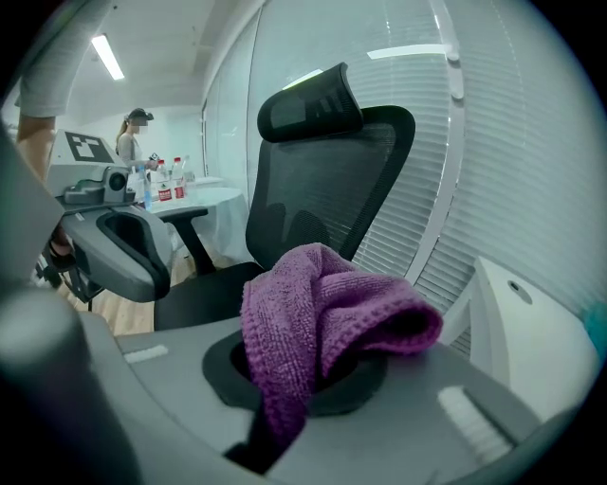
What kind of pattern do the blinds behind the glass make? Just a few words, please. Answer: Thin horizontal stripes
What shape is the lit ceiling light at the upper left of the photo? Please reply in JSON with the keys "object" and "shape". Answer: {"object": "ceiling light", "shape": "long thin rectangle"}
In terms of distance from the camera, by what margin does the spot at (266,152) exceed the spot at (330,113)? Roughly is fine. Use a full sentence. Answer: Depth-wise, the spot at (266,152) exceeds the spot at (330,113) by 259 mm.
Estimate the distance between the camera and the spot at (377,283). Roughly is fine. Use a full sentence. Answer: Measured from the camera, the spot at (377,283) is 81 mm away.
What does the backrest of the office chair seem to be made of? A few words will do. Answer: Black mesh fabric
Give me the depth of the spot at (237,217). Roughly is fine. Use a full sentence. Answer: The spot at (237,217) has a depth from the camera of 802 mm.
Guess how far the purple cloth at pixel (323,307) is from the lens. Roughly is fine. Use a full sentence. Answer: Judging by eye, the purple cloth at pixel (323,307) is 78 mm from the camera.
